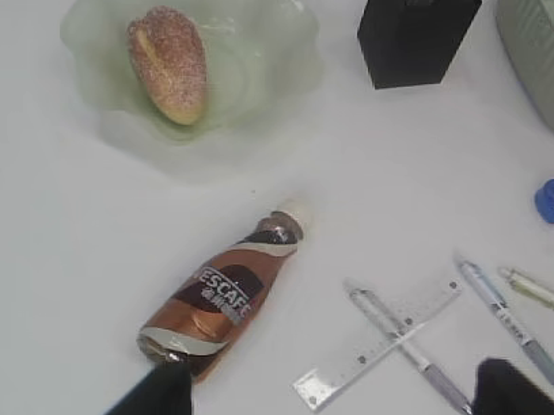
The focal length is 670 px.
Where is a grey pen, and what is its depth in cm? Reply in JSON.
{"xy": [470, 269], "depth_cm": 57.4}
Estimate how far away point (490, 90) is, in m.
0.68
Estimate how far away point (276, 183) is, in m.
0.58
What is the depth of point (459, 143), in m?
0.64
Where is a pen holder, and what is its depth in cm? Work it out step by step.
Pixel: (399, 44)
Edges: (367, 1), (464, 31)
Size in pixels = √((464 - 367)² + (31 - 1)²) = 102 px
Real size ≈ 9.5 cm
Distance from the camera = focal length × real size / size in pixels = 670 × 9.5 / 102 = 62.4 cm
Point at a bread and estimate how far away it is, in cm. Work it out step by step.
Pixel: (167, 57)
Edges: (147, 14), (199, 117)
Size in pixels = √((199 - 147)² + (117 - 14)²) = 115 px
Real size ≈ 9.7 cm
Distance from the camera = focal length × real size / size in pixels = 670 × 9.7 / 115 = 56.5 cm
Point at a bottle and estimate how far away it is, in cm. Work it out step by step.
Pixel: (207, 315)
Edges: (204, 264), (259, 309)
Size in pixels = √((259 - 204)² + (309 - 264)²) = 71 px
Real size ≈ 5.1 cm
Distance from the camera = focal length × real size / size in pixels = 670 × 5.1 / 71 = 48.1 cm
